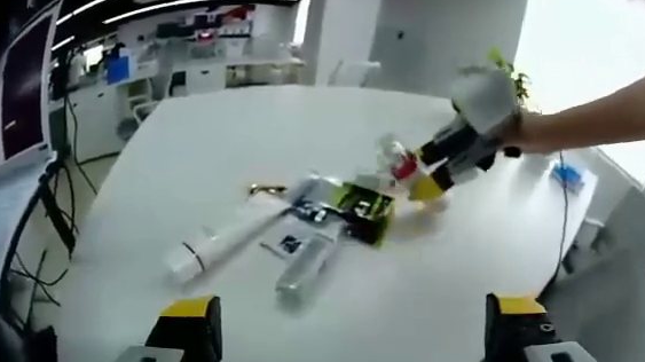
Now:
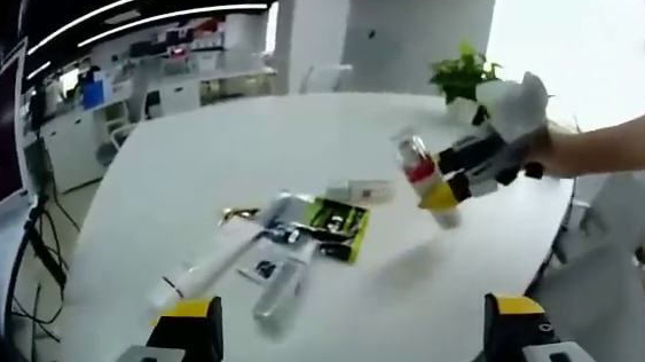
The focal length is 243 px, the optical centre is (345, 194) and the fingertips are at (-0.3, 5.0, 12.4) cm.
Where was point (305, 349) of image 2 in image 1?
[324, 329]
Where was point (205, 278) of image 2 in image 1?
[227, 248]
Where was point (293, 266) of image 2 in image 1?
[321, 243]
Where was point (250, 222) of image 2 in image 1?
[276, 199]
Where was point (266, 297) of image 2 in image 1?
[290, 271]
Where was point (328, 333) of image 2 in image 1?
[350, 314]
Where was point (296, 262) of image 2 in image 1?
[324, 239]
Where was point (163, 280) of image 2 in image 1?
[183, 245]
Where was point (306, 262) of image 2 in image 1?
[333, 241]
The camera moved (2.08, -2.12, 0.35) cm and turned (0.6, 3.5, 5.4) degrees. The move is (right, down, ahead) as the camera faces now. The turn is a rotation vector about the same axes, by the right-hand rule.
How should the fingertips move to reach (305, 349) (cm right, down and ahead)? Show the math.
Same point in image 1: (324, 329)
Lens distortion: too large to triangulate
Estimated depth ≈ 20.5 cm
Right of the camera ≈ -4.1 cm
Down from the camera ≈ 15.6 cm
Offset = (right, down, depth) − fingertips = (-4.1, 15.6, 20.5) − (-0.3, 5.0, 12.4) = (-3.8, 10.6, 8.1) cm
Between the fingers? no
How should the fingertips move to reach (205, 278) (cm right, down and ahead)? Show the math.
Same point in image 1: (227, 248)
Lens distortion: too large to triangulate
Estimated depth ≈ 24.4 cm
Right of the camera ≈ -16.9 cm
Down from the camera ≈ 10.1 cm
Offset = (right, down, depth) − fingertips = (-16.9, 10.1, 24.4) − (-0.3, 5.0, 12.4) = (-16.6, 5.1, 12.0) cm
Between the fingers? no
